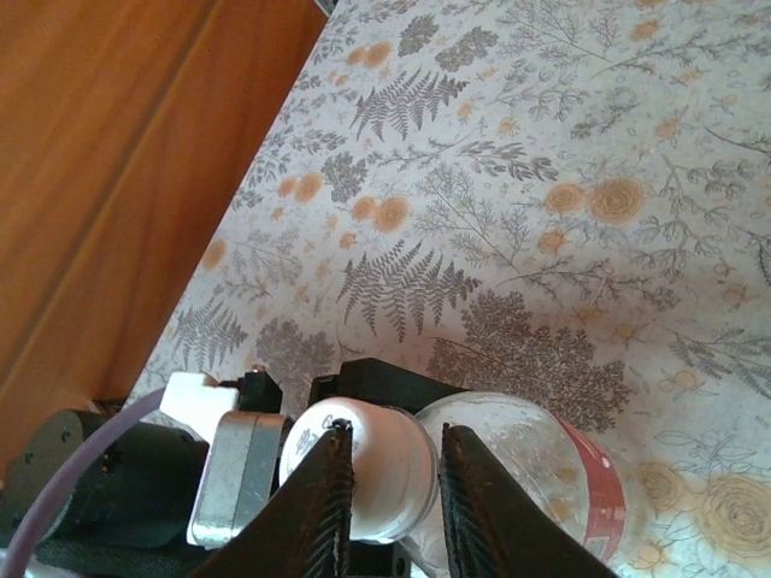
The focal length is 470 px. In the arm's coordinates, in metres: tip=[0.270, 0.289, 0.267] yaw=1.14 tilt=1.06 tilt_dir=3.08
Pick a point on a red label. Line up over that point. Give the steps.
Red label: pixel (606, 494)
Going straight down, the gripper lands at: (426, 457)
Error right in the picture ≈ 0.016 m
Error up in the picture ≈ -0.001 m
Picture right, in the arm's axes = (cos(yaw), sin(yaw)) = (cos(1.14), sin(1.14)) = (0.418, 0.909)
Picture up, in the arm's axes = (-sin(yaw), cos(yaw)) = (-0.909, 0.418)
Move = error right × picture right + error up × picture up = 0.016 × (0.418, 0.909) + (-0.001) × (-0.909, 0.418) = (0.008, 0.014) m
Goal = tip + move = (0.270, 0.289) + (0.008, 0.014) = (0.278, 0.303) m
Distance to move = √(0.008² + 0.014²) = 0.016 m
Lined up already (within 0.02 m)? 0.016 < 0.02, so yes
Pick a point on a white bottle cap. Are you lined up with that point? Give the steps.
White bottle cap: pixel (394, 454)
Going straight down, the gripper lands at: (426, 457)
Error right in the picture ≈ -0.005 m
Error up in the picture ≈ 0.001 m
Picture right, in the arm's axes = (cos(yaw), sin(yaw)) = (cos(1.14), sin(1.14)) = (0.418, 0.909)
Picture up, in the arm's axes = (-sin(yaw), cos(yaw)) = (-0.909, 0.418)
Move = error right × picture right + error up × picture up = -0.005 × (0.418, 0.909) + 0.001 × (-0.909, 0.418) = (-0.003, -0.004) m
Goal = tip + move = (0.270, 0.289) + (-0.003, -0.004) = (0.267, 0.285) m
Distance to move = √((-0.003)² + (-0.004)²) = 0.005 m
Lined up (within 0.02 m)? 0.005 < 0.02, so yes
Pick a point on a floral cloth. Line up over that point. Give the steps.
Floral cloth: pixel (501, 195)
Going straight down, the gripper lands at: (426, 457)
Error right in the picture ≈ -0.042 m (measured parallel to the ground, though from here the point appears right of the landing spot)
Error up in the picture ≈ 0.255 m
Picture right, in the arm's axes = (cos(yaw), sin(yaw)) = (cos(1.14), sin(1.14)) = (0.418, 0.909)
Picture up, in the arm's axes = (-sin(yaw), cos(yaw)) = (-0.909, 0.418)
Move = error right × picture right + error up × picture up = -0.042 × (0.418, 0.909) + 0.255 × (-0.909, 0.418) = (-0.249, 0.068) m
Goal = tip + move = (0.270, 0.289) + (-0.249, 0.068) = (0.021, 0.357) m
Distance to move = √((-0.249)² + 0.068²) = 0.258 m
Lined up already (within 0.02 m)? 0.258 ≥ 0.02, so no
